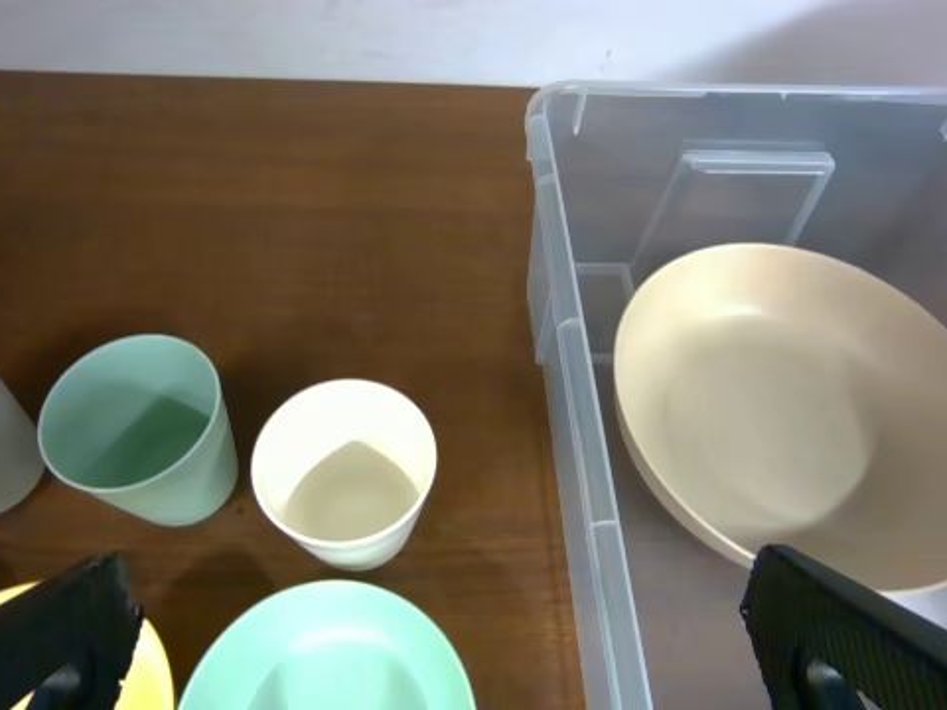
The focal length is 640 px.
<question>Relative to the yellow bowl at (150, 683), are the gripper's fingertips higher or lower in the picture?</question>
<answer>higher</answer>
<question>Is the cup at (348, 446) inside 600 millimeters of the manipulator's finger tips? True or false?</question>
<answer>true</answer>
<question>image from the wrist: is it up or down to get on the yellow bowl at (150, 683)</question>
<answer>down</answer>
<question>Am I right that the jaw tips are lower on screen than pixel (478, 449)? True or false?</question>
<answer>true</answer>
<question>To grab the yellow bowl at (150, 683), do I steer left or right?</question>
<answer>left</answer>
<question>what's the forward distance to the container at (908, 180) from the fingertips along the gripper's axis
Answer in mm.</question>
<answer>316</answer>
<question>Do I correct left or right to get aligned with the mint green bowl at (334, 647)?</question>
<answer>left</answer>
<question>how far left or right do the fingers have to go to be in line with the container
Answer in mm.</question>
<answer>275 to the right</answer>
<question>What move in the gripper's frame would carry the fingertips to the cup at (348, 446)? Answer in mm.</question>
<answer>52 to the left / 118 down / 210 forward</answer>
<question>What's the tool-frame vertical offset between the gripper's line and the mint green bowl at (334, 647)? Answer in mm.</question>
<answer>185 down</answer>
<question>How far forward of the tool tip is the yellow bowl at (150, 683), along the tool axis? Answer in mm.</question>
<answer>119</answer>
